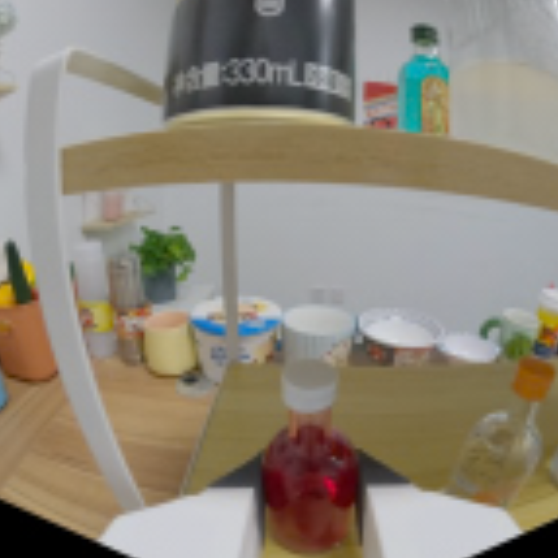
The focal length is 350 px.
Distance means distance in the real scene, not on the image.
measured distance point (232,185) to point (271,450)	193 mm
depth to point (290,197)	1837 mm
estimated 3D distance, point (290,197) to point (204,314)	1413 mm
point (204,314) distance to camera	530 mm
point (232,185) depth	250 mm
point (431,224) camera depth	1817 mm
